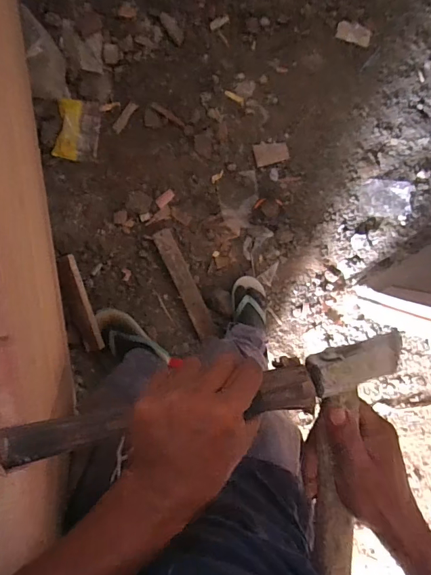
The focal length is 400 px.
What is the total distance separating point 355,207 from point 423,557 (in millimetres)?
938

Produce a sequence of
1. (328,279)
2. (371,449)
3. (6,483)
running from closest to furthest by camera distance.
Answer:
(6,483) → (371,449) → (328,279)

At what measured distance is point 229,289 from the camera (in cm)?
113.7

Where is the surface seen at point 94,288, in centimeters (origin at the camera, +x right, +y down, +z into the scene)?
(-32.6, 0.3, 108.3)

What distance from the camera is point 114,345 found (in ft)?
3.492

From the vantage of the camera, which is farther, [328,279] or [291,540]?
[328,279]

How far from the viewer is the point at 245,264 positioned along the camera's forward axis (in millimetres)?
1137

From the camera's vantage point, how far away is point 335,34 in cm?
108.5

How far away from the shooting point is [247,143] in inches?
44.01

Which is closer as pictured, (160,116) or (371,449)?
(371,449)

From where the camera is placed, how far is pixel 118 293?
110.8 centimetres

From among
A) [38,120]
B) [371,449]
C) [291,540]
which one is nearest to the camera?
[371,449]

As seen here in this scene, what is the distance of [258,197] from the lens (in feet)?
3.731

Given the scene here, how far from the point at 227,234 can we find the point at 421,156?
57.7 cm

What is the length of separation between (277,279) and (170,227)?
337 millimetres

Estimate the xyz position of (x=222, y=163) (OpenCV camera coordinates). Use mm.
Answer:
(20, -348, 1123)

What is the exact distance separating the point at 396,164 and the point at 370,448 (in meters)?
0.994

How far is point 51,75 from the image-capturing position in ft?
3.288

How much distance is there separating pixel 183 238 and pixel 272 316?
13.41 inches

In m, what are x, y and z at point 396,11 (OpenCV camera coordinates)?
(0.484, -0.739, 1.076)

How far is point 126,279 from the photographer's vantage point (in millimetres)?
1106

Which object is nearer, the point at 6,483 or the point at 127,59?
the point at 6,483

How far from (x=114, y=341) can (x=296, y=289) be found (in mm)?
525
